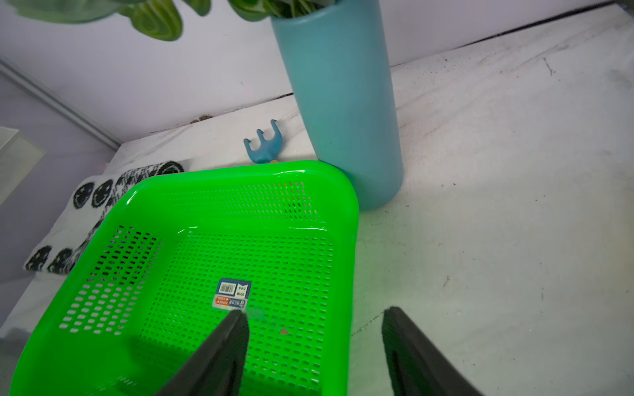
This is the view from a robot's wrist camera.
how much further back is the surface at (324, 277) compared to the surface at (354, 241)
(in mm) No need to be exact. Leave out the unit.
83
Kindly provide the distance between the surface at (324, 277) and the surface at (179, 308). (in mm) No need to be exact. Leave out the unit.
220
Can you tell me whether the surface at (462, 213) or the surface at (179, 308) is closer to the camera?
surface at (462, 213)
How far away from the viewer does the surface at (74, 283) sit in mm? No need to be exact. Leave out the unit.
292
From the camera's point of view, is the surface at (343, 47) or the surface at (248, 141) farther away?
surface at (248, 141)
What's the as-the-crow-flies distance from the surface at (248, 141) to the surface at (462, 213) in mm? No need to be exact. Leave out the unit.
376
